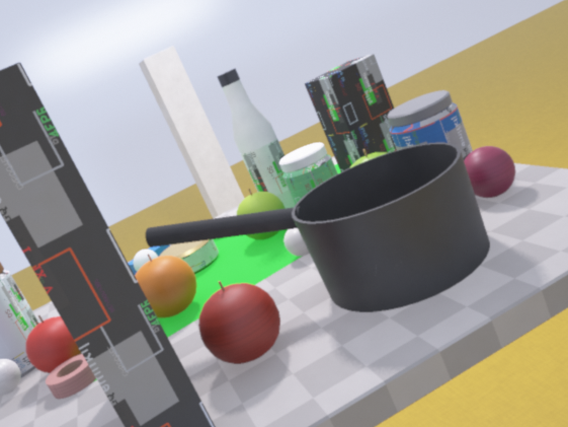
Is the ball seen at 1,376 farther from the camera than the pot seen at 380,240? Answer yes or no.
Yes.
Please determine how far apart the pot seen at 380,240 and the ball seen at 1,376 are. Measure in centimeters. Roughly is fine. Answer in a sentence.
The straight-line distance between the pot seen at 380,240 and the ball seen at 1,376 is 49 cm.
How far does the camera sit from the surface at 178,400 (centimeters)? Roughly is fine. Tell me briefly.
The depth of the surface at 178,400 is 48 cm.
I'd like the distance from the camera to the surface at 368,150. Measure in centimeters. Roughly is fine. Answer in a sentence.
From where the picture was taken, the surface at 368,150 is about 92 cm away.
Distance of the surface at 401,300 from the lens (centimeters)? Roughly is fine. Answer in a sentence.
The surface at 401,300 lies at roughly 57 cm from the camera.
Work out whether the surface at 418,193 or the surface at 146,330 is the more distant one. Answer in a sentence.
Of the surface at 418,193 and the surface at 146,330, the one sitting further away is the surface at 418,193.
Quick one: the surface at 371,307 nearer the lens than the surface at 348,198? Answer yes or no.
Yes.
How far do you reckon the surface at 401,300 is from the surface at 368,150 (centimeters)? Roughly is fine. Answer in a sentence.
The vector from the surface at 401,300 to the surface at 368,150 has a length of 39 cm.
